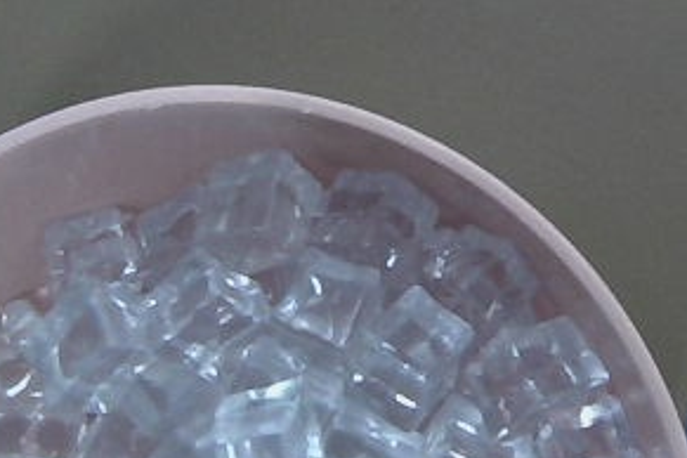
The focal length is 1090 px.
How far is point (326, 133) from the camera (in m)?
0.242
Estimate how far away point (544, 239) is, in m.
0.220
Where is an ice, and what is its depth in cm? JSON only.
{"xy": [411, 345], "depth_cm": 26.6}
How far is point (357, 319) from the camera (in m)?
0.265
